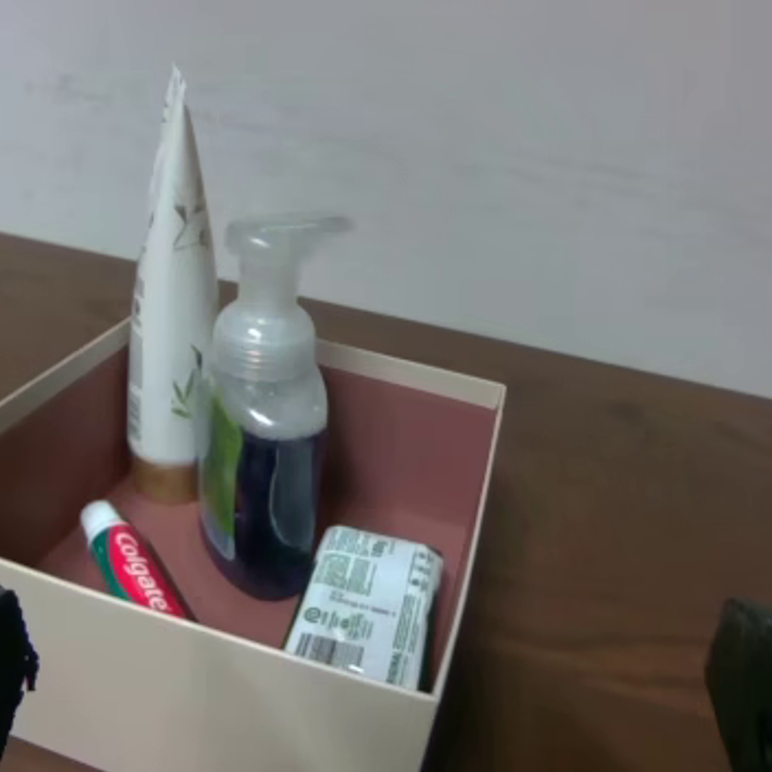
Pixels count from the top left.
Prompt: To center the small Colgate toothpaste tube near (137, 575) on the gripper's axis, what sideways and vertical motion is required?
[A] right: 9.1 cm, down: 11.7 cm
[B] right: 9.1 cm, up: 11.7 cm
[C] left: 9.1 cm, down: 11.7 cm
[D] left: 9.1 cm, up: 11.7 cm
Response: [C] left: 9.1 cm, down: 11.7 cm

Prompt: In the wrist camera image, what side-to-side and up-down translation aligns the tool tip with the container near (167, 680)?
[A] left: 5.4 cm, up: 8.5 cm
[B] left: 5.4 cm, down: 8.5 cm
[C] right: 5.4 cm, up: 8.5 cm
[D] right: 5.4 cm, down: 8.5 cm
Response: [B] left: 5.4 cm, down: 8.5 cm

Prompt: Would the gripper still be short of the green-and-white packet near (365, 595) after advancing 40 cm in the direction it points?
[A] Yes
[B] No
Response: [B] No

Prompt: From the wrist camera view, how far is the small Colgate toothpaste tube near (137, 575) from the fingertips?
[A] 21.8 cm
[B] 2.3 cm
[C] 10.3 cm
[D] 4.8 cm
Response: [A] 21.8 cm

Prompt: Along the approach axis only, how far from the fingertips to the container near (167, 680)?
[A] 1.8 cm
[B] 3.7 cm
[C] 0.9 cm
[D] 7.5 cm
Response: [D] 7.5 cm

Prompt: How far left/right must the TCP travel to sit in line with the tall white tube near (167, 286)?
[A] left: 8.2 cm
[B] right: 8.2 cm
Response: [A] left: 8.2 cm

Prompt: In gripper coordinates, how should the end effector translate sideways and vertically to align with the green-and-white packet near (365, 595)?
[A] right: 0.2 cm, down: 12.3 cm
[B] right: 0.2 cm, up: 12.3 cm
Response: [A] right: 0.2 cm, down: 12.3 cm

